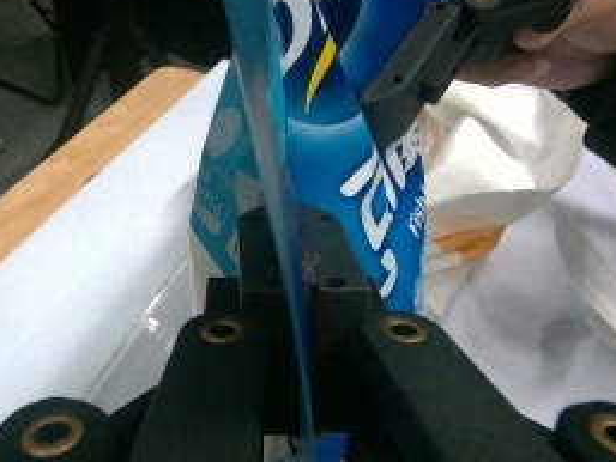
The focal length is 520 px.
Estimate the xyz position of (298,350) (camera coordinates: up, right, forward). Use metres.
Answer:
(-0.017, -0.002, 0.076)

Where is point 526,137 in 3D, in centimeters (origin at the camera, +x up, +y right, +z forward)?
(8.4, 19.3, 49.8)

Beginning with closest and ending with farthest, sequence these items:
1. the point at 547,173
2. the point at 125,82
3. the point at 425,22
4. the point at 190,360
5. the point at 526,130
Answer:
the point at 190,360
the point at 425,22
the point at 547,173
the point at 526,130
the point at 125,82

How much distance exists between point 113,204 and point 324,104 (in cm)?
37.7

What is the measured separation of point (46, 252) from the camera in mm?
412

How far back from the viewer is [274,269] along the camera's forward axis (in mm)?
86

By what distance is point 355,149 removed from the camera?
0.445 feet

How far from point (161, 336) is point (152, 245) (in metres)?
0.094

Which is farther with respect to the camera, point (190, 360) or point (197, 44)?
point (197, 44)

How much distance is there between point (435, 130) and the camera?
1.815ft

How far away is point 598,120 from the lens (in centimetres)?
28.4

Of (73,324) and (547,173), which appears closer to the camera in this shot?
(73,324)

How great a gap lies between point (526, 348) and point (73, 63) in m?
1.515

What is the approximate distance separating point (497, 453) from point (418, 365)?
0.054ft

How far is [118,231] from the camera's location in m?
0.438

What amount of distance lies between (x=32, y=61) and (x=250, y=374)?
84.64 inches

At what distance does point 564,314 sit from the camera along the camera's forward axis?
428 millimetres

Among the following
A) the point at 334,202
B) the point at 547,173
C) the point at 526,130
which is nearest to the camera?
the point at 334,202

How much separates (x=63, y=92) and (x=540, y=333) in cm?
165.7

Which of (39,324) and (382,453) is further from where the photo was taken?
(39,324)

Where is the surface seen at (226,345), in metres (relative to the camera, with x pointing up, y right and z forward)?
(-0.016, -0.011, 0.070)

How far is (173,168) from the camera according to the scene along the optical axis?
1.667ft

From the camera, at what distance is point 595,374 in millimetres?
392
